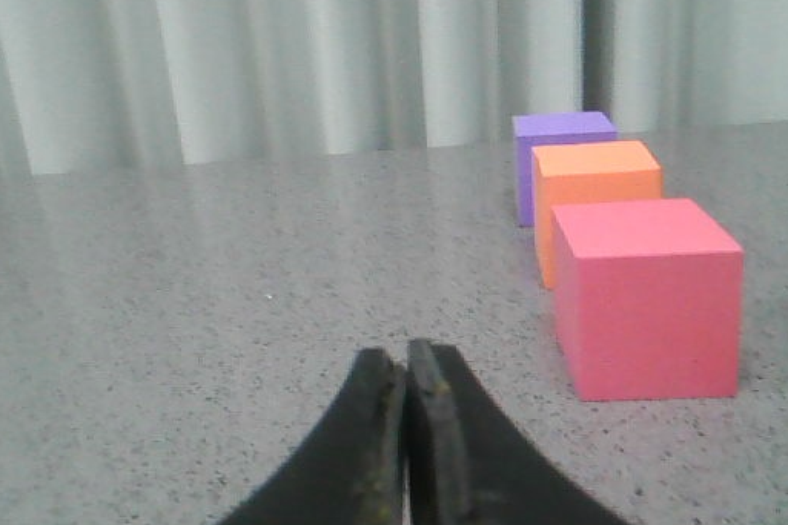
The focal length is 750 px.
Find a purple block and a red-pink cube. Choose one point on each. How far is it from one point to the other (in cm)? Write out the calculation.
Purple block: pixel (536, 129), depth ~ 47.6 cm
Red-pink cube: pixel (650, 270), depth ~ 27.6 cm
Gap in the image plane ~ 7.7 cm
Depth gap = 47.6 - 27.6 = 20.0 cm
Distance = sqrt(gap in the image plane**2 + depth gap**2) = sqrt(7.7**2 + 20.0**2) = 21.4 cm
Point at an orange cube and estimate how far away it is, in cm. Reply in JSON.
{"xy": [602, 171], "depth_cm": 37.5}
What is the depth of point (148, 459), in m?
0.281
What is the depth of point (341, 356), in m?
0.343
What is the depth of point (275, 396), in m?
0.315
